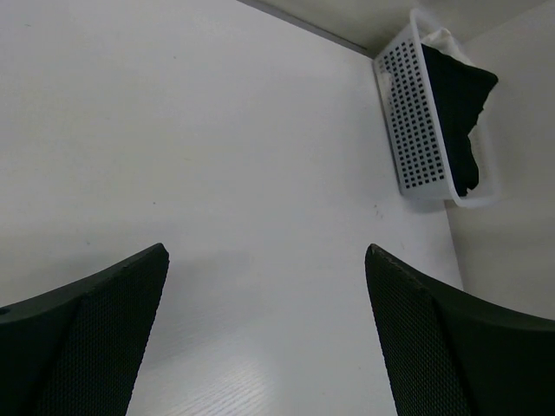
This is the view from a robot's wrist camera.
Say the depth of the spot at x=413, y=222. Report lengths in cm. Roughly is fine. 64 cm.
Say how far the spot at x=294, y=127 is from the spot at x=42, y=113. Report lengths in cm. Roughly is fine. 29 cm.
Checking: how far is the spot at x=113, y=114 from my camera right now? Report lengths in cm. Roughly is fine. 30 cm.
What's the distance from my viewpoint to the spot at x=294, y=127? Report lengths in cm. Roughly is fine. 46 cm.
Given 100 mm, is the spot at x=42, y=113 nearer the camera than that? No.
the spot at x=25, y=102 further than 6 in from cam Yes.
